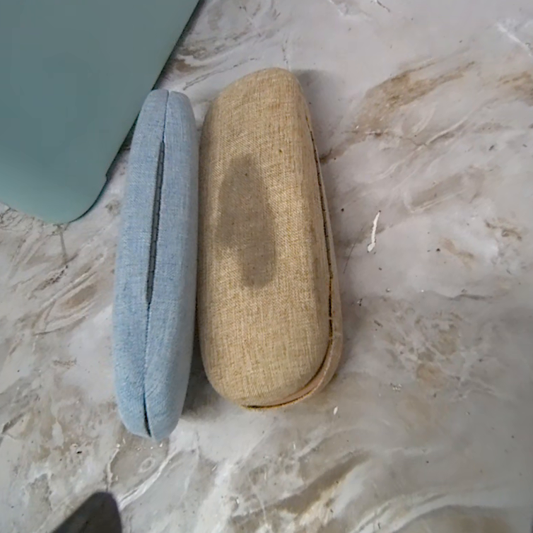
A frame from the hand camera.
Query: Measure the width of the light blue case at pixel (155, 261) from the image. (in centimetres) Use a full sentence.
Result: The span of the light blue case at pixel (155, 261) from edge to edge is 3.4 centimetres.
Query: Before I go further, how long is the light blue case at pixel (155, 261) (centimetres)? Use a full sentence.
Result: The overall length of the light blue case at pixel (155, 261) works out to 14.1 centimetres.
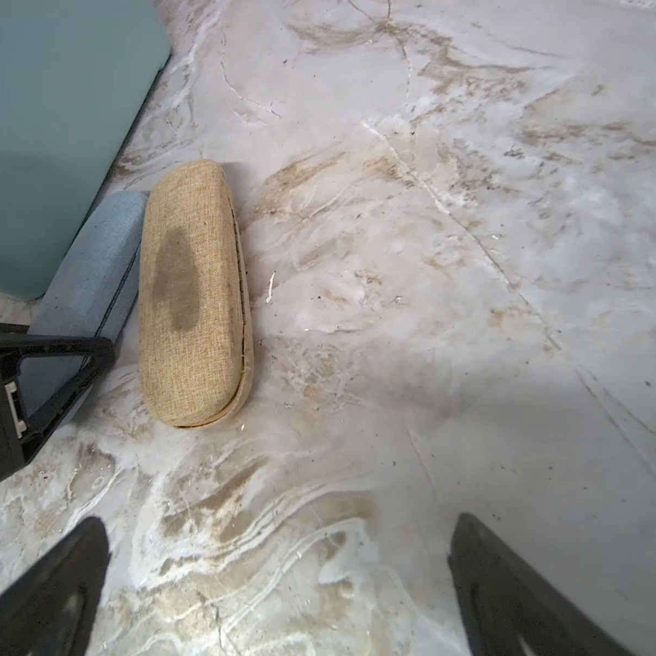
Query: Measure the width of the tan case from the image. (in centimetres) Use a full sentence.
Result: The span of the tan case from edge to edge is 6.1 centimetres.
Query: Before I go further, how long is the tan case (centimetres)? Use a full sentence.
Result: The overall length of the tan case works out to 15.2 centimetres.
